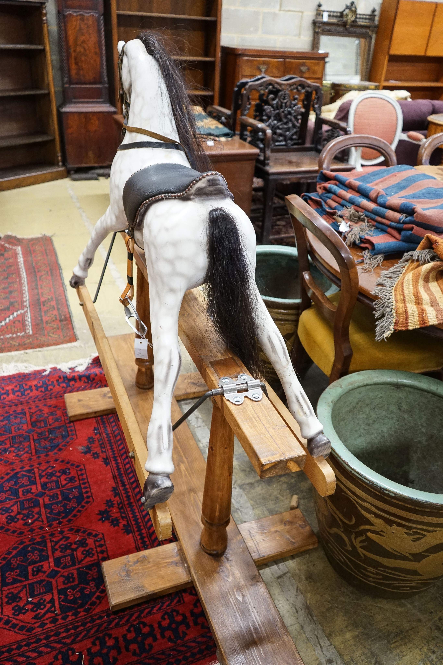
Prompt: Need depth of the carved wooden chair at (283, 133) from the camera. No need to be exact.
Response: 3.8 metres

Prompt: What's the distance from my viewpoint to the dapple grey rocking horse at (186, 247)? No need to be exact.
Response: 1.2 metres

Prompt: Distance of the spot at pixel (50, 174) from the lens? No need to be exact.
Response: 4.7 metres

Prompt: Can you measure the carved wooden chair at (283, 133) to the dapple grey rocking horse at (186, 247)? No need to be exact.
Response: 2.8 metres

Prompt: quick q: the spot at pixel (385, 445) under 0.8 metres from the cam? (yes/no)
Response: no

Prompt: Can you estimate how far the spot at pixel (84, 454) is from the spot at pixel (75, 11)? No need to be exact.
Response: 3.5 metres

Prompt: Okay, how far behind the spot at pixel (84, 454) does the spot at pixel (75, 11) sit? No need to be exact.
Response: 2.4 metres

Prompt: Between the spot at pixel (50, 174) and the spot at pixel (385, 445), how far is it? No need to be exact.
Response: 3.7 metres

